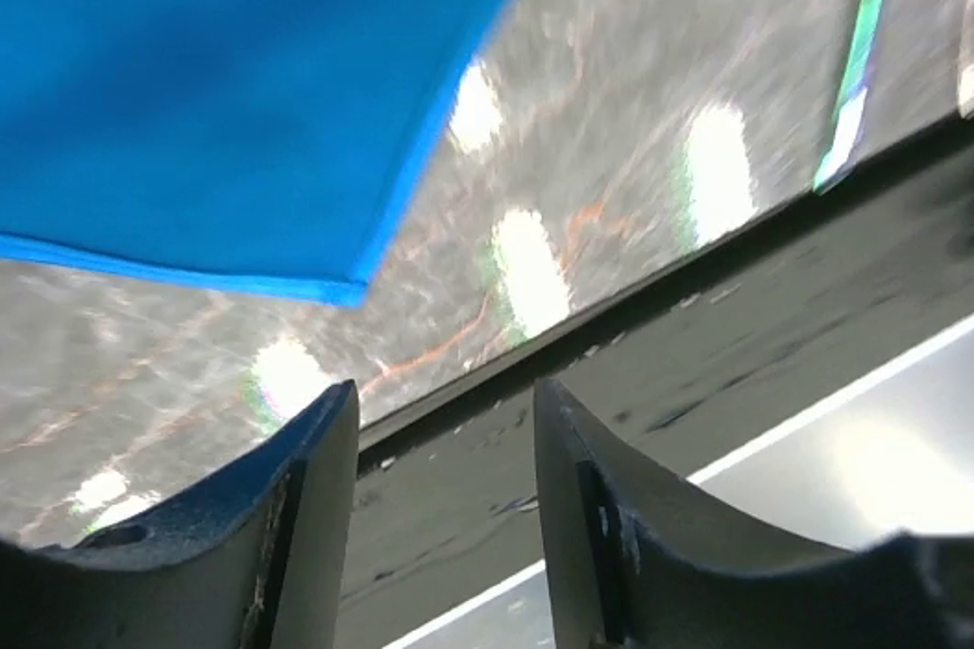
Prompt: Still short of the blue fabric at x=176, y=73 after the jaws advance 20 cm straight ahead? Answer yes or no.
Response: No.

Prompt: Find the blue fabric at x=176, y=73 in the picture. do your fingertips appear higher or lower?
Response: Lower.

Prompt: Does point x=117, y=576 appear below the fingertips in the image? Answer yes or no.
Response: Yes.

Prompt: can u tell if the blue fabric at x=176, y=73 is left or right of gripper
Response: left

